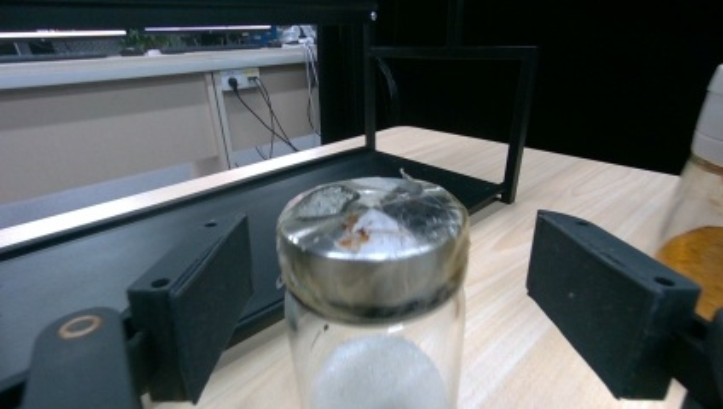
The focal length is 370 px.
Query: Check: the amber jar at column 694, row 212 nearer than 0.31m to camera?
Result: yes
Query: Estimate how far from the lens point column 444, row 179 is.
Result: approx. 0.429m
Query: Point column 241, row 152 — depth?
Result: approx. 1.597m
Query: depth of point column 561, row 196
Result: approx. 0.401m
